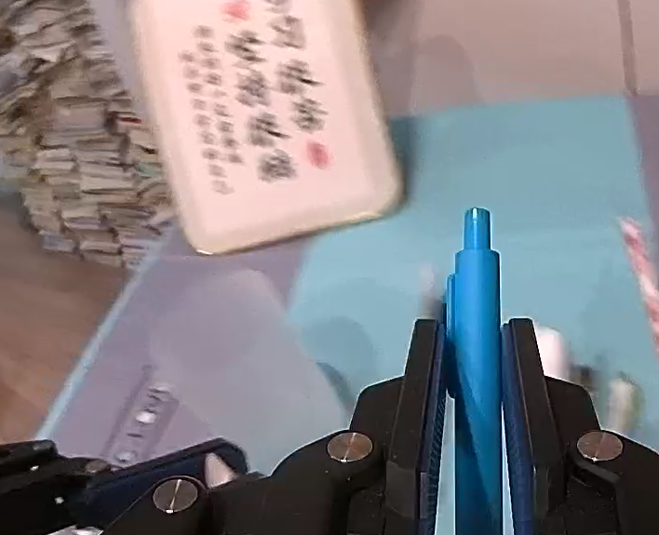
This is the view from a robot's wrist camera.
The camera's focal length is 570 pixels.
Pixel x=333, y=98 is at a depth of 43 cm.
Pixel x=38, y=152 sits 141 cm from the camera.
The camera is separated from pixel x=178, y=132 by 46 cm.
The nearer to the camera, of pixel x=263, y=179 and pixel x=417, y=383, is pixel x=417, y=383.
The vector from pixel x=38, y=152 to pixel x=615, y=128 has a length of 145 cm.
